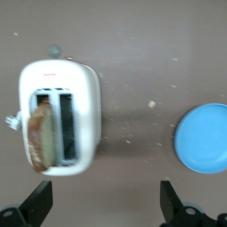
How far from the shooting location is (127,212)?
1.815ft

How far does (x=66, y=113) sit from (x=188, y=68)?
33.8 cm

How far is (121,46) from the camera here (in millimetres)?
474

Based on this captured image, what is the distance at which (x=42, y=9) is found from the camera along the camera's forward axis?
1.511 ft

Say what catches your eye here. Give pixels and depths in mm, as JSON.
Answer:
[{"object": "white toaster", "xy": [86, 94], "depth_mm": 339}, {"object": "blue plate", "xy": [211, 137], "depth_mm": 510}]

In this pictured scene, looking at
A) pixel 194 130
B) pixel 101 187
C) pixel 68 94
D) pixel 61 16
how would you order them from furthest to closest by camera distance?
1. pixel 101 187
2. pixel 194 130
3. pixel 61 16
4. pixel 68 94

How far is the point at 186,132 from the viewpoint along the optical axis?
505mm

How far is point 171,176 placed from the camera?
1.752ft

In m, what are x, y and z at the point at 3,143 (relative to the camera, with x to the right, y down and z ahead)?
(-0.308, 0.086, 0.517)

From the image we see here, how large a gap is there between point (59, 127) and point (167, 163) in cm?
33.5

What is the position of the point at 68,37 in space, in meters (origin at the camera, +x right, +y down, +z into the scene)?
(-0.116, -0.195, 0.471)

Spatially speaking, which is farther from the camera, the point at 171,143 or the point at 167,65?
the point at 171,143

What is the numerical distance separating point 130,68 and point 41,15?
25.9 cm

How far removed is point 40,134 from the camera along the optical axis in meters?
0.278

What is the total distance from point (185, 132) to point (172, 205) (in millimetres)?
425

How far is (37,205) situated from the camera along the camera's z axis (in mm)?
123

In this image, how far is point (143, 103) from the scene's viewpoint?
0.498m

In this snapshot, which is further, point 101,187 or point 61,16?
point 101,187
